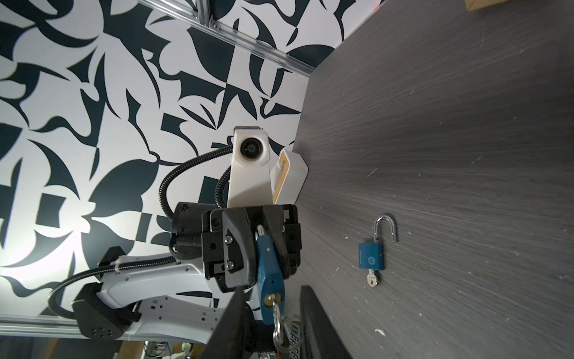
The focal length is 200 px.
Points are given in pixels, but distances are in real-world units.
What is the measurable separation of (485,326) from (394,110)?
0.269 m

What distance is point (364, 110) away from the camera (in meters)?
0.397

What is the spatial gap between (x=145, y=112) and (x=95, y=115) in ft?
0.471

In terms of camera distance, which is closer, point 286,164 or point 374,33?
point 374,33

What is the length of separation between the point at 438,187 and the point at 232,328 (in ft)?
0.874

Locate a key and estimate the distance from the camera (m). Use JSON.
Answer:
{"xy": [275, 305], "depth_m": 0.116}

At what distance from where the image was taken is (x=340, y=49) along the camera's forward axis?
1.829 feet

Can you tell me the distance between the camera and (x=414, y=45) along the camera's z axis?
314mm

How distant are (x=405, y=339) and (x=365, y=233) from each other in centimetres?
13.0

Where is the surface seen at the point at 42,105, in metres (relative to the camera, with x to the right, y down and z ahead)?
(-0.698, -0.219, 0.605)

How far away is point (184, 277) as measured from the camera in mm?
311

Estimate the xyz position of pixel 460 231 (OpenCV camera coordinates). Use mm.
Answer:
(190, 47, 203)

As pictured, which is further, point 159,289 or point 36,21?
point 36,21

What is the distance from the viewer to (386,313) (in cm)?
25.9

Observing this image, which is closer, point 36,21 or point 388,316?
point 388,316

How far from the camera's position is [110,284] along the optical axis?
0.310 metres

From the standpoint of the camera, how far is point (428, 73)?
0.916 ft

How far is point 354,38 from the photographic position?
0.496m
